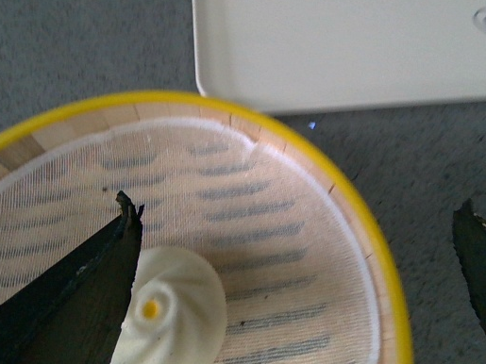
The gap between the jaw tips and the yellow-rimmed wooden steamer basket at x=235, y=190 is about 11.2 cm.
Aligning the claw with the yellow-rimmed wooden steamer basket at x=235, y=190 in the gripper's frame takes 2.2 cm to the left and 5.9 cm down.
